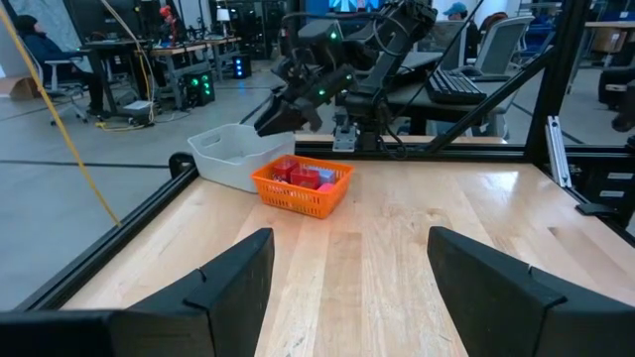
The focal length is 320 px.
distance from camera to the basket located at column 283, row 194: 535 millimetres
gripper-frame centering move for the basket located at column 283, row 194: left: 73 millimetres and down: 148 millimetres
